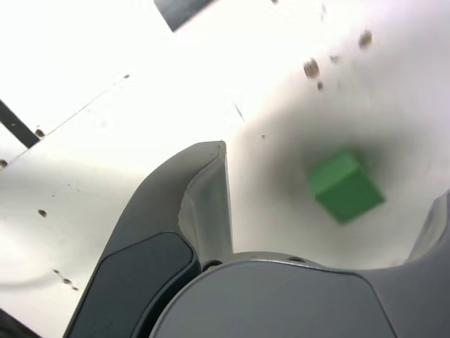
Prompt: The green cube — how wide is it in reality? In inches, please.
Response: About 1.6 inches.

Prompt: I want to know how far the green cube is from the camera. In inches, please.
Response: About 8.3 inches.

